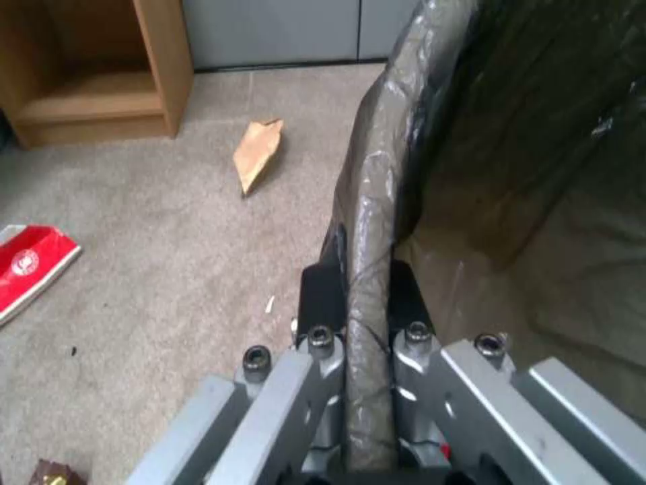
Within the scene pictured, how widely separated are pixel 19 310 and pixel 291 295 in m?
0.508

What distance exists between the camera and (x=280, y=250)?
690 millimetres

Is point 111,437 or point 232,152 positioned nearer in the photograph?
point 111,437

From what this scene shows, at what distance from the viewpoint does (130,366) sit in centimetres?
55.6

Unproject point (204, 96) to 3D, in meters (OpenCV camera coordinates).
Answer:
(-0.371, -0.362, 1.056)

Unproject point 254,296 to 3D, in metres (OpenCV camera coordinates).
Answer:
(-0.125, 0.073, 0.629)

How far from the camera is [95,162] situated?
862 millimetres

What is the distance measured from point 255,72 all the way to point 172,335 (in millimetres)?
809

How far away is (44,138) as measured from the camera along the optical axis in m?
0.899

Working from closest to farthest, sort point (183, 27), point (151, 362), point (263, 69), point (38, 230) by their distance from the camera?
point (151, 362), point (38, 230), point (183, 27), point (263, 69)

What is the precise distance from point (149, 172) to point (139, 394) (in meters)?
0.470

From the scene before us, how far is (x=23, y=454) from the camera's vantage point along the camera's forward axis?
477 mm

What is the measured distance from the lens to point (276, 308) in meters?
0.613

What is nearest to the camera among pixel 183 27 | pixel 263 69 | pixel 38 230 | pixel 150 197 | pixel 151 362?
pixel 151 362

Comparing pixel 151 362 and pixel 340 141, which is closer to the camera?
pixel 151 362

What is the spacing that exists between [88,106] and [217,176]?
0.420m

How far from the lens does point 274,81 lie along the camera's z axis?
43.85 inches

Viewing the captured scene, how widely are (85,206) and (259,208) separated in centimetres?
41.4

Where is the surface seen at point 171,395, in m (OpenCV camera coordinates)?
(-0.238, 0.179, 0.523)

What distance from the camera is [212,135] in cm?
93.2

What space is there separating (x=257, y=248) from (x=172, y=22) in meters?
0.620

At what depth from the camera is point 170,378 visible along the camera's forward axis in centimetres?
54.1
